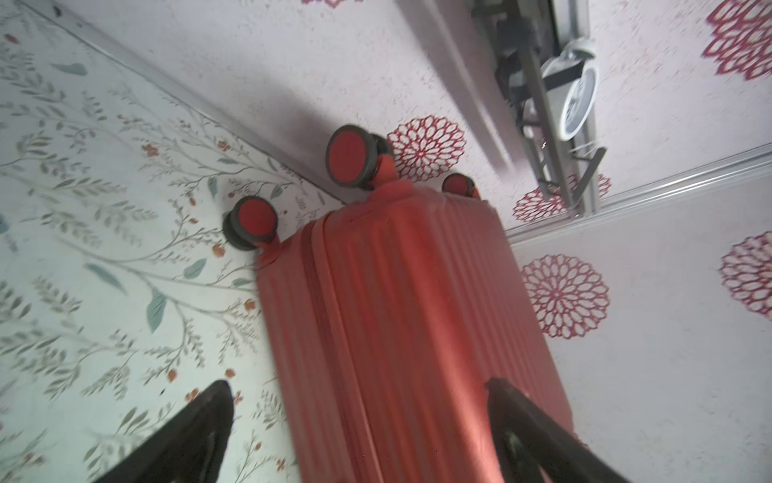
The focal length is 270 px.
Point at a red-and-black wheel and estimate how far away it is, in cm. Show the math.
Location: (250, 223)
Edge pixels: (233, 245), (270, 204)
Span in the image = sqrt((270 - 233)^2 + (245 - 204)^2) = 55 px
Physical span: about 6.5 cm
Depth = focal length * physical span / span in the image = 270 * 6.5 / 55 = 31.9 cm
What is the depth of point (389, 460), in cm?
23.6
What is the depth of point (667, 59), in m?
0.37
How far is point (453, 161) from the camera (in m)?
0.54
